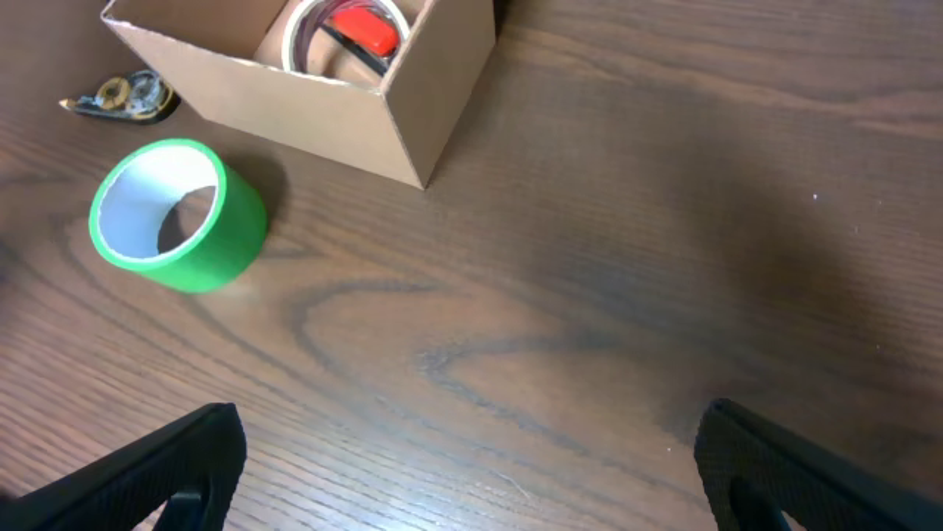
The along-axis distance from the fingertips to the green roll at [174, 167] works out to 24.1 cm.
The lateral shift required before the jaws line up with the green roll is 19.7 cm left.
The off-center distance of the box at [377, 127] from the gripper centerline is 5.0 cm left.
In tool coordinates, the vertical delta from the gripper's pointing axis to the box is 3.0 cm up.
